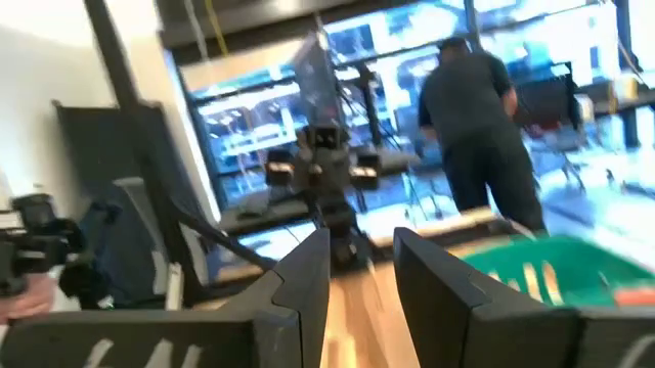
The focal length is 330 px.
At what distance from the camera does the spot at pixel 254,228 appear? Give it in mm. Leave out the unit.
1170
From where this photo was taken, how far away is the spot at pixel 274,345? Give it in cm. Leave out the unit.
4.1
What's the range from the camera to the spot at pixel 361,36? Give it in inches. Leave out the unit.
146.5
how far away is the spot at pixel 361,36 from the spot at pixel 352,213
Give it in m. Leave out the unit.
3.467
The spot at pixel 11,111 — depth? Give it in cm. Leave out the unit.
253.0
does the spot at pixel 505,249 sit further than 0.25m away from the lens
yes
